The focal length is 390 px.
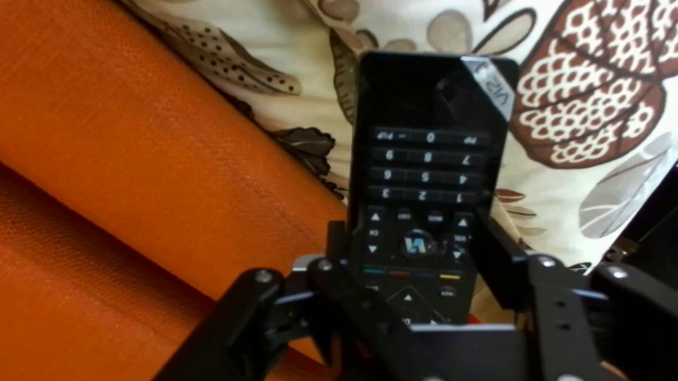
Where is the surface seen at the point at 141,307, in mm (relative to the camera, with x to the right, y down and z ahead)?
(-119, 68, 232)

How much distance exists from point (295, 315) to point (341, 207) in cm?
16.0

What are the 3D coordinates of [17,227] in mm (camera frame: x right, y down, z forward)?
(-167, 18, 201)

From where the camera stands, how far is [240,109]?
0.860 ft

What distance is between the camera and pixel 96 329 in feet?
0.701

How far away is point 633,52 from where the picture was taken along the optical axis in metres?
0.193

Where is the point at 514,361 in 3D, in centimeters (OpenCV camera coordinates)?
(3.8, 3.7, 8.6)

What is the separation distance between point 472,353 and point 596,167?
19.4cm

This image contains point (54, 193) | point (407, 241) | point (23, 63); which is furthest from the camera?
point (54, 193)

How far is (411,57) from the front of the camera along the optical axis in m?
0.127

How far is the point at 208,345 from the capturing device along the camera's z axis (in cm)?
8.9

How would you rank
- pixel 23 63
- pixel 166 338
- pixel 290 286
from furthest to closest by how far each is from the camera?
1. pixel 166 338
2. pixel 23 63
3. pixel 290 286

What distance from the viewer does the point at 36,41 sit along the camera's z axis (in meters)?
0.166

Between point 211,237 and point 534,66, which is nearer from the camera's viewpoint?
point 534,66

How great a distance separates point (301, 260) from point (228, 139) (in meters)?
0.101

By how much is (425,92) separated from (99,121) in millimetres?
150

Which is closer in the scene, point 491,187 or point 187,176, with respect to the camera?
point 491,187

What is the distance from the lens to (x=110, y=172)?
18.9cm

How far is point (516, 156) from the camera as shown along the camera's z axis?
0.227 metres

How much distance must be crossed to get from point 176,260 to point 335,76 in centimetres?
14.3

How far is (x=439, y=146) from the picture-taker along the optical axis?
13.4 cm

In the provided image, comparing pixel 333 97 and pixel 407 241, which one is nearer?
pixel 407 241

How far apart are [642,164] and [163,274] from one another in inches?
12.25
